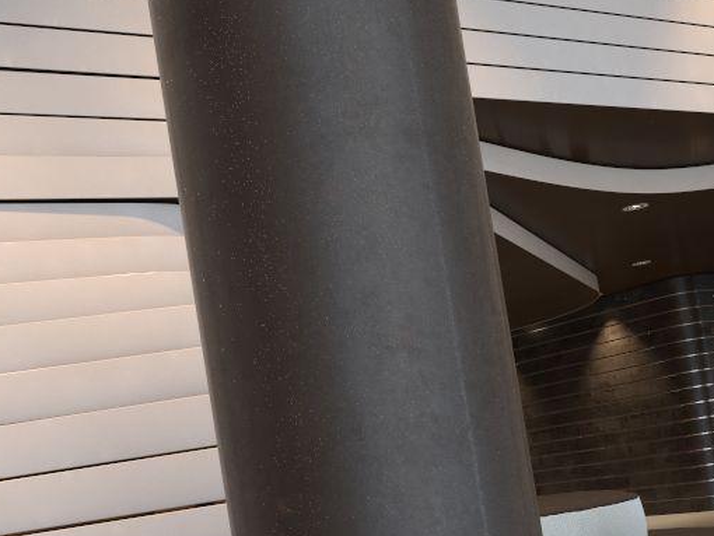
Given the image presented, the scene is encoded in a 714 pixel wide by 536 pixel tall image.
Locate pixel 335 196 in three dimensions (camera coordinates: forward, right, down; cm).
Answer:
(136, -2, -8)

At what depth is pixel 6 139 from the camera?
4961 millimetres

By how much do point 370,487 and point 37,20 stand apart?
4221mm

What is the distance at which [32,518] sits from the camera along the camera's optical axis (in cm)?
388

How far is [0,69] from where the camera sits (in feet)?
16.6

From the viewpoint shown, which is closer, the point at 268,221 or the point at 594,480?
the point at 268,221

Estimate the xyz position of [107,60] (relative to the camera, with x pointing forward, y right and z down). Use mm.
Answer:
(5285, -1026, -840)

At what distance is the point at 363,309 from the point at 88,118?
409 centimetres

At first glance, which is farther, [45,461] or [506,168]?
[506,168]

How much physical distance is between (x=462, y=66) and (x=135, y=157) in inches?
150

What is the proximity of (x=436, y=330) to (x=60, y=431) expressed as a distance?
113 inches

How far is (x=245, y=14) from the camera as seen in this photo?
1407 millimetres

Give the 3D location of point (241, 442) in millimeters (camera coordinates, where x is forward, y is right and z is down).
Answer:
(1393, -131, 198)

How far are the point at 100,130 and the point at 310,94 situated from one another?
3.96m

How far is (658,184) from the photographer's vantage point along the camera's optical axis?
8843 millimetres

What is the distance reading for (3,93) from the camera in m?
5.01

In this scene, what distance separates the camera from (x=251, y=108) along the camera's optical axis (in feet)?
4.58

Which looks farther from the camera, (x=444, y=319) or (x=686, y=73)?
(x=686, y=73)

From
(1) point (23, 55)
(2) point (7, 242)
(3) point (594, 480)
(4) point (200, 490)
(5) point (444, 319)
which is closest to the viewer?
(5) point (444, 319)

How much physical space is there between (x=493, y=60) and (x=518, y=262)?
138 inches

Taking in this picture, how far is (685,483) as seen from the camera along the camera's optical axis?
13.9 meters

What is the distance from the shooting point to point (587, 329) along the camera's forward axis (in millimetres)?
15125

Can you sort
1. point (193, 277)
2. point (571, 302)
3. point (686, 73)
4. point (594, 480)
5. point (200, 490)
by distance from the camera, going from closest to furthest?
point (193, 277)
point (200, 490)
point (686, 73)
point (571, 302)
point (594, 480)
